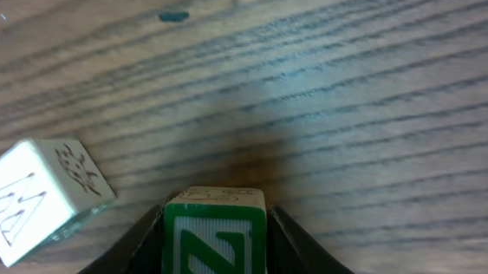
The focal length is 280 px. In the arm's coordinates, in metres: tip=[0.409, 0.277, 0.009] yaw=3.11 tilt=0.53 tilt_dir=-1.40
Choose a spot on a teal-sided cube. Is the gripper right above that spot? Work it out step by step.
Teal-sided cube: at (214, 216)
Spot straight below the gripper: (214, 219)
Offset right in the picture ≈ 0.002 m
Offset up in the picture ≈ 0.004 m
Picture right, in the arm's axes = (cos(yaw), sin(yaw)) = (cos(3.11), sin(3.11)) = (-1.000, 0.032)
Picture up, in the arm's axes = (-sin(yaw), cos(yaw)) = (-0.032, -1.000)
Move = offset right · picture right + offset up · picture up = 0.002 · (-1.000, 0.032) + 0.004 · (-0.032, -1.000) = (-0.002, -0.004) m
New position = tip + move = (0.409, 0.277) + (-0.002, -0.004) = (0.407, 0.273) m
Distance to move = √((-0.002)² + (-0.004)²) = 0.004 m
Lined up (within 0.02 m)? 0.004 < 0.02, so yes
